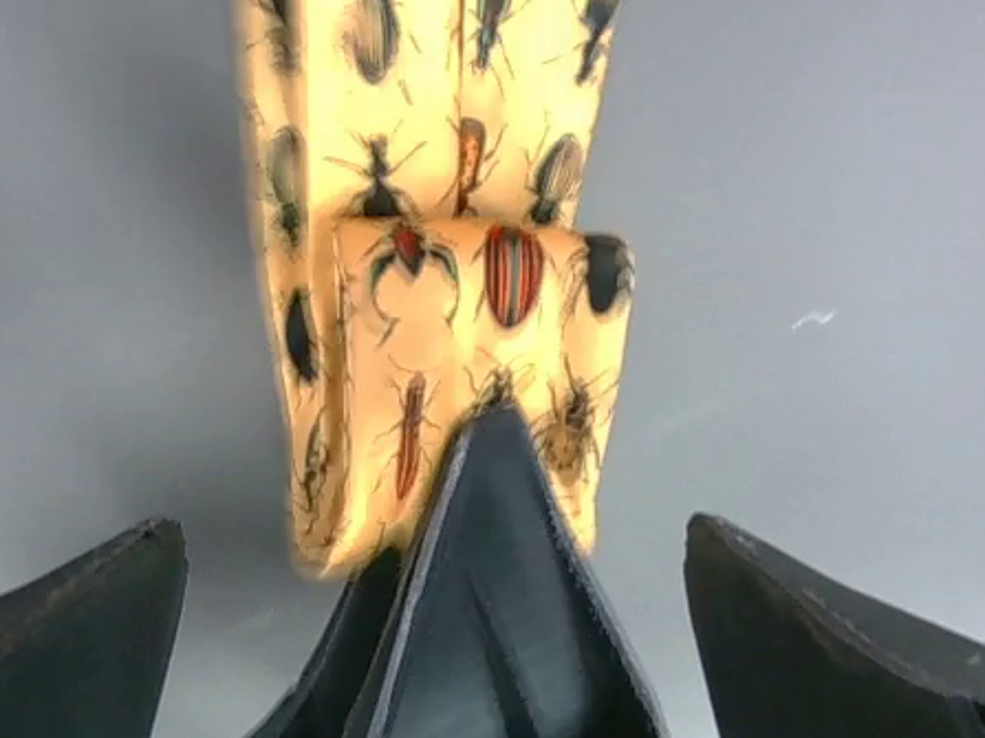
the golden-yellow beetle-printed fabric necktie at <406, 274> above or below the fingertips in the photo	above
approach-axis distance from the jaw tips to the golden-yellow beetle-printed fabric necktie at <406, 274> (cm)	4.4
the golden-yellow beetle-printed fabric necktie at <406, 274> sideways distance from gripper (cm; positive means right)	-0.5
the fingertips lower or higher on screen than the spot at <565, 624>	higher
